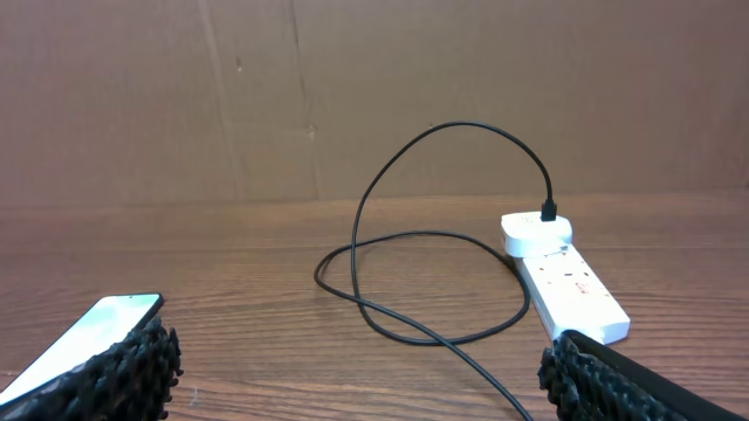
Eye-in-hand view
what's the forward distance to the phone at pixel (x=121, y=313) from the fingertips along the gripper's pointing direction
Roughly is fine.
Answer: Around 24 centimeters forward.
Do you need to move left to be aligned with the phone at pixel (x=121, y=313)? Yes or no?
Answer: yes
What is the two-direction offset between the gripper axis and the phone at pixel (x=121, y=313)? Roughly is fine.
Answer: You'd move 27 centimeters left and 20 centimeters down.
